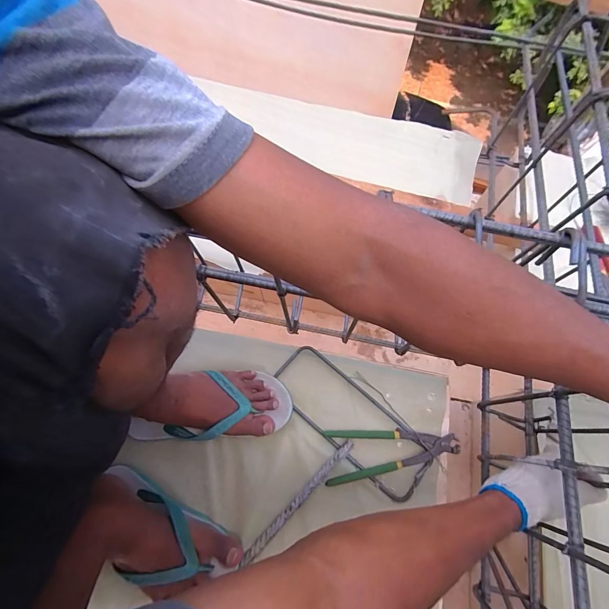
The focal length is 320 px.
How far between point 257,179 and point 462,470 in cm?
77.0

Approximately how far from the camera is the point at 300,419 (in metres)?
0.559

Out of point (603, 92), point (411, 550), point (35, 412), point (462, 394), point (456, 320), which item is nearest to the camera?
point (456, 320)

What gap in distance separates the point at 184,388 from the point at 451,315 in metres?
0.438

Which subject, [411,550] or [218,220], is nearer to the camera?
[218,220]

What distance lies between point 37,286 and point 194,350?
0.471 meters

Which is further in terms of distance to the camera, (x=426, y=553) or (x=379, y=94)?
(x=379, y=94)

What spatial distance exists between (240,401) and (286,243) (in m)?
0.421

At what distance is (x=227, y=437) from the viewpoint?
55.6cm

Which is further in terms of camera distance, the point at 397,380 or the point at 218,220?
the point at 397,380

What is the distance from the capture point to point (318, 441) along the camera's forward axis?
1.778 feet

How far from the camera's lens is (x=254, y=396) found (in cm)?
55.5

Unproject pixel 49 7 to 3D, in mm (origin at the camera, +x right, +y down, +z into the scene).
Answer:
(-97, -114, 136)

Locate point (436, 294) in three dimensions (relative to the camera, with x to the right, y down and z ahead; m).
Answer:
(0.083, -0.006, 0.195)

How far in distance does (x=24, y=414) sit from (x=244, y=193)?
208mm

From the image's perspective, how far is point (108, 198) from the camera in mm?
149

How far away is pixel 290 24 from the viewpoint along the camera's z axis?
0.818 m

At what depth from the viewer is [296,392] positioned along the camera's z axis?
1.890 ft

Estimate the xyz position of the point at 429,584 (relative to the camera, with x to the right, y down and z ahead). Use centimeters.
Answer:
(10.8, 24.0, 26.5)

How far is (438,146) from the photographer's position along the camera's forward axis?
0.810 metres

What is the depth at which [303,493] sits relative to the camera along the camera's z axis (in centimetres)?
50.4

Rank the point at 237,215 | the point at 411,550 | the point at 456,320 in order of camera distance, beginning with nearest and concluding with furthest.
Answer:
the point at 237,215, the point at 456,320, the point at 411,550

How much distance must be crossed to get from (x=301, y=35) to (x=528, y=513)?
1080mm
